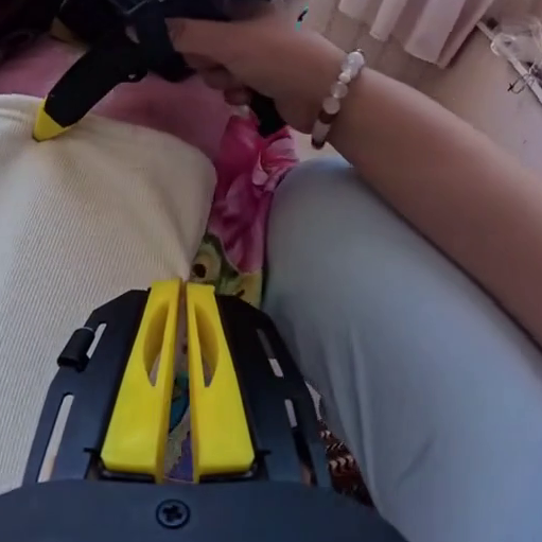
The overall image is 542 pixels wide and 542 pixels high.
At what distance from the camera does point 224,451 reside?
61 millimetres

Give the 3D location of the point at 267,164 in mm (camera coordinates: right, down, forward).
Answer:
(0, -115, 318)

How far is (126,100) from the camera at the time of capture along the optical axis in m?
0.232

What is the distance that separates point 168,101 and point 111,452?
0.298 m

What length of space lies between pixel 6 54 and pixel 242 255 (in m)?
0.411

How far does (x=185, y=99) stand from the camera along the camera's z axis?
26.6 cm

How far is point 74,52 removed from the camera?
24.6 cm

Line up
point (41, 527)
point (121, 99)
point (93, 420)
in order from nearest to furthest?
point (41, 527) < point (93, 420) < point (121, 99)

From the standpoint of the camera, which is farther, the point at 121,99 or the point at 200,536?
the point at 121,99

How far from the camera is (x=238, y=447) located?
63 millimetres

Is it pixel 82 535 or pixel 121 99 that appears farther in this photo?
pixel 121 99

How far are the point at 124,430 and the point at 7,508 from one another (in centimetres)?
3.3

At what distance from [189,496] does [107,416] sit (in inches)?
1.21

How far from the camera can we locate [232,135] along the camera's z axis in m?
0.290

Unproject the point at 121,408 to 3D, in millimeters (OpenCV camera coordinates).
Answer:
(-36, 35, 63)

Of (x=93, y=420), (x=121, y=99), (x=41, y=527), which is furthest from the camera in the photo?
(x=121, y=99)

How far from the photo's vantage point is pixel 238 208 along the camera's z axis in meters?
0.273

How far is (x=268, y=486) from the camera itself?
51 mm

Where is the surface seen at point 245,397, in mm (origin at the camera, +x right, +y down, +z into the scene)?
(-6, 34, 76)

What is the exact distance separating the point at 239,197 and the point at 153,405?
9.24 inches

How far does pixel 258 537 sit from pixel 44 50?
1.538 feet

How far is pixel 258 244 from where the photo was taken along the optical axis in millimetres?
269
